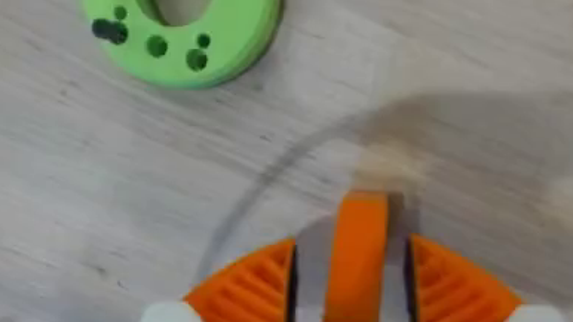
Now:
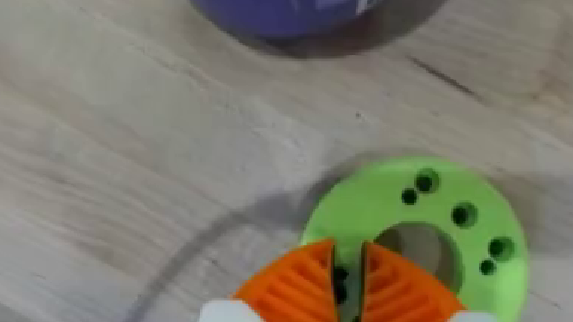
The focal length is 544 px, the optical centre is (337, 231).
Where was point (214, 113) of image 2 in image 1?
out of view
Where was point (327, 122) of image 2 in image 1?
out of view
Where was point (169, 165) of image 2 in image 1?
out of view
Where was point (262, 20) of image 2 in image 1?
out of view
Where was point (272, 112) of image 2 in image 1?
out of view
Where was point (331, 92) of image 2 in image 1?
out of view
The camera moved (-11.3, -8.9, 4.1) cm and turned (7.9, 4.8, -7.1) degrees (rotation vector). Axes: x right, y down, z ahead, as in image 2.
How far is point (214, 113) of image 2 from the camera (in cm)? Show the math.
Match in image 1: out of view, so can't triangulate
Estimated depth: about 22.8 cm
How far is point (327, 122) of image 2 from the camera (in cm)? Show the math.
Match in image 1: out of view, so can't triangulate
Estimated depth: about 22.7 cm
